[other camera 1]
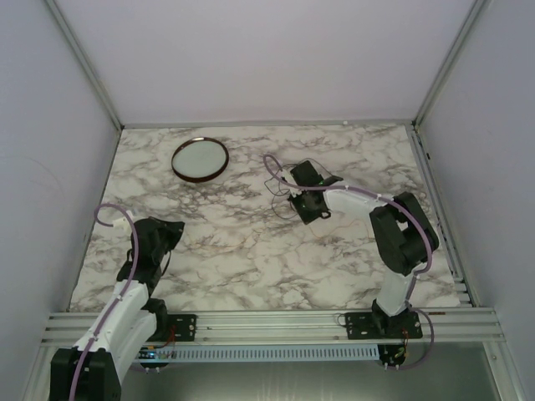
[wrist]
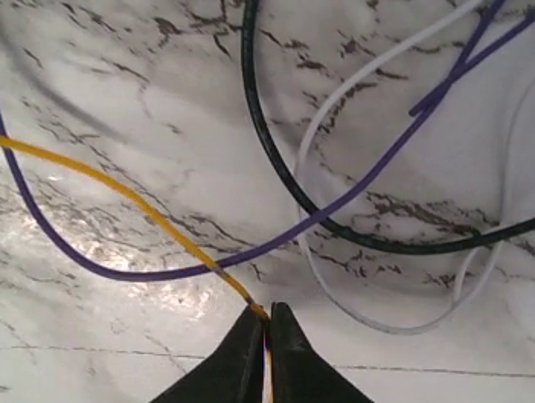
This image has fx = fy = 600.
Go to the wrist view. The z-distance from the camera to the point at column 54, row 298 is 15.5 centimeters.
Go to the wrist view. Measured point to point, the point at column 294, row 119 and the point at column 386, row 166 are 2.4 centimeters apart.
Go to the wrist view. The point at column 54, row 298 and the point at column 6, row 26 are 6.7 centimeters apart.
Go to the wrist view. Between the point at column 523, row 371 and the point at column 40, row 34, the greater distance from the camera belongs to the point at column 523, row 371.
